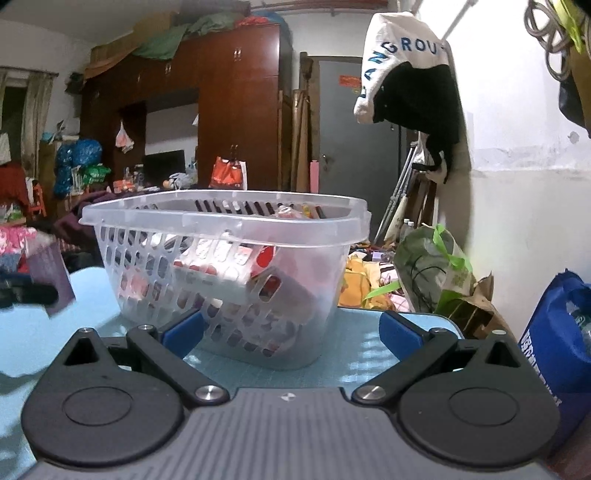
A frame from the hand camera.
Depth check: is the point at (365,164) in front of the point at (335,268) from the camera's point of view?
No
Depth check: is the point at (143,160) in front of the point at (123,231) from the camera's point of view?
No
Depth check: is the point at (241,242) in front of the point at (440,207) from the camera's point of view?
Yes
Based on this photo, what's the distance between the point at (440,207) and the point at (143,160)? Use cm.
309.9 centimetres
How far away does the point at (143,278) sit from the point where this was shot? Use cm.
22.7 centimetres
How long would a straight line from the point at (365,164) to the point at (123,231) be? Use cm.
251.1 centimetres
